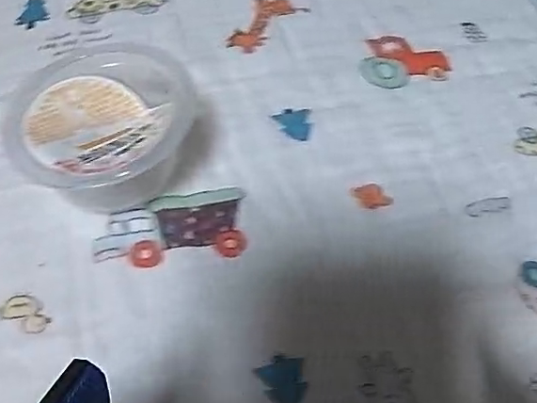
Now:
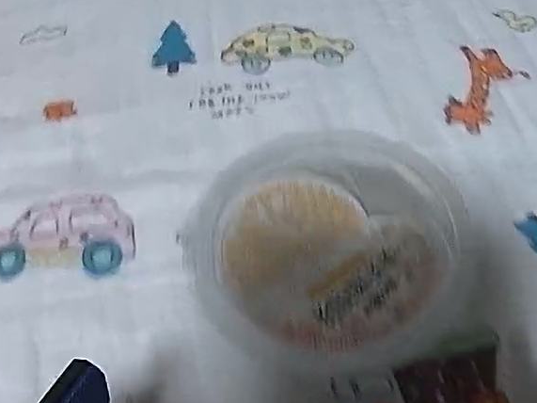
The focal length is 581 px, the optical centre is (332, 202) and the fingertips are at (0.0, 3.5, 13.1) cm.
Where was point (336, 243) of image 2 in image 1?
[113, 120]
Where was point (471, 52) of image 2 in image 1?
out of view
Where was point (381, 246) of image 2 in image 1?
[146, 122]
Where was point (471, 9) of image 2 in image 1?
out of view
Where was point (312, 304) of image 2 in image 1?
[81, 152]
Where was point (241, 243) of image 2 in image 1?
[40, 118]
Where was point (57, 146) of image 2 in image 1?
out of view
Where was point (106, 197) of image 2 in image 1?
out of view
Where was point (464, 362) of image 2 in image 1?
[212, 210]
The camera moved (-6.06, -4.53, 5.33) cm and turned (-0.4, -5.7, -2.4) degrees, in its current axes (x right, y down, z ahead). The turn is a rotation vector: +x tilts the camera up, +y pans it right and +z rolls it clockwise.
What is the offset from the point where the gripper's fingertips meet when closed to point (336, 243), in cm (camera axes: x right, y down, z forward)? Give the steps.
In image 1: (113, 120)
Lens distortion: too large to triangulate
Estimated depth ≈ 15.2 cm
Right of the camera = (x - centre x) · depth / focal length = (336 - 332) · 15.2 / 581 = 0.1 cm
Down from the camera = (y - centre y) · depth / focal length = (243 - 202) · 15.2 / 581 = 1.1 cm
Offset = (right, down, depth) - fingertips = (0.1, 1.1, 15.2) - (0.0, 3.5, 13.1) = (0.1, -2.4, 2.1) cm
Would the fingertips close on that exact spot? no
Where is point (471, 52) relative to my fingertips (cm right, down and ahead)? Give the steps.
In image 1: out of view, so can't triangulate
Estimated depth ≈ 23.2 cm
Right of the camera ≈ 5.8 cm
Down from the camera ≈ -6.3 cm
Offset = (right, down, depth) - fingertips = (5.8, -6.3, 23.2) - (0.0, 3.5, 13.1) = (5.8, -9.8, 10.1) cm
Would the fingertips close on that exact spot? no
